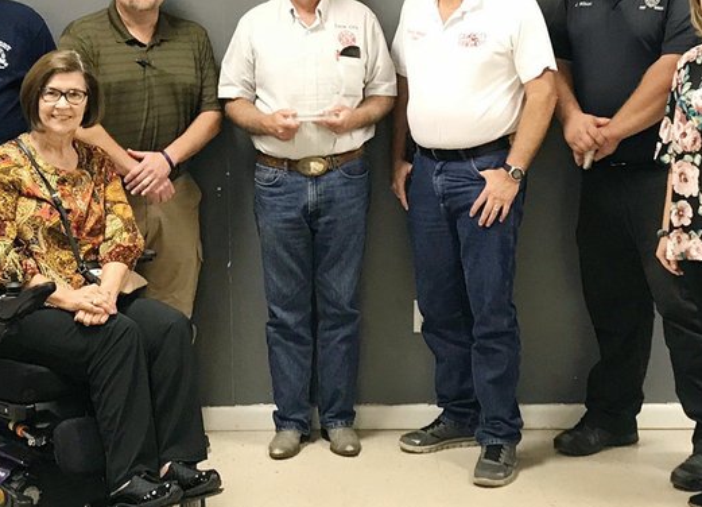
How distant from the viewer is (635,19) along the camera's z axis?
343 cm

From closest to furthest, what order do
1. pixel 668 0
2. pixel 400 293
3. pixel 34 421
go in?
1. pixel 34 421
2. pixel 668 0
3. pixel 400 293

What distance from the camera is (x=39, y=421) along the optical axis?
280 cm

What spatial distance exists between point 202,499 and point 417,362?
1290 mm

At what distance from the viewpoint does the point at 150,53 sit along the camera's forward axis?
3597 millimetres

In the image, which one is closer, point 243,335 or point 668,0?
point 668,0

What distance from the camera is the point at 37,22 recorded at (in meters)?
3.67

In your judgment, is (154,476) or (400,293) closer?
(154,476)

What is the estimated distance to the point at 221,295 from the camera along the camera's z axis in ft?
13.1

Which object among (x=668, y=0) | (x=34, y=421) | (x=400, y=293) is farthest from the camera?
(x=400, y=293)

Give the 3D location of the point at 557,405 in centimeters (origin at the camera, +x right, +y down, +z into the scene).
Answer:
(74, 54, 402)

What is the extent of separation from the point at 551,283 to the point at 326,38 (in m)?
1.19

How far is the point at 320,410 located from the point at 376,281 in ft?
1.64

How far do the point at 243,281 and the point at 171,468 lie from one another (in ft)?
3.98

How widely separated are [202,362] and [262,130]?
0.94 metres

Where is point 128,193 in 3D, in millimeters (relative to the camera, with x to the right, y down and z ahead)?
(-718, -194, 3579)

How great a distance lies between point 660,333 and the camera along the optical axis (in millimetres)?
3968

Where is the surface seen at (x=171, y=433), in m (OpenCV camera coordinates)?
(-0.46, 0.46, 2.88)

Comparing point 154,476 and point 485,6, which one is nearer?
point 154,476

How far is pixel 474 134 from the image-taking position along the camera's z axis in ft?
11.3

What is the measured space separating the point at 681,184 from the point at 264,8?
57.7 inches

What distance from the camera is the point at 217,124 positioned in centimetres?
371

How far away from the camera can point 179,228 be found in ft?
12.3
